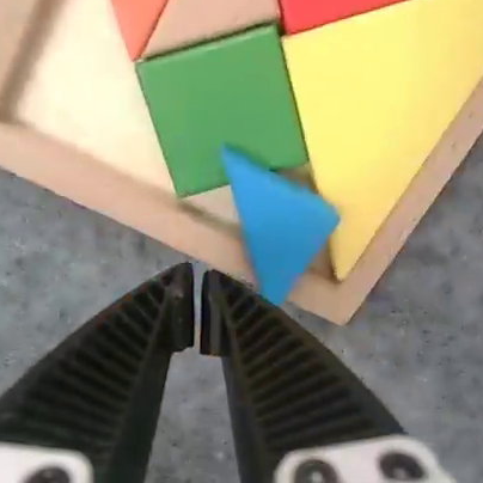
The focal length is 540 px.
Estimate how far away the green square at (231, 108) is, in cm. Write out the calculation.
Actual size: about 3.4 cm
Edges: (156, 128), (292, 92)
Apparent size = sqrt((292 - 156)^2 + (128 - 92)^2) = 141 px
Depth = focal length * actual size / apparent size = 540 * 3.4 / 141 = 13.0 cm
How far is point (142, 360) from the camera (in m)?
0.095
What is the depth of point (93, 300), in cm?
15.7
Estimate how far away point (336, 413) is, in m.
0.084
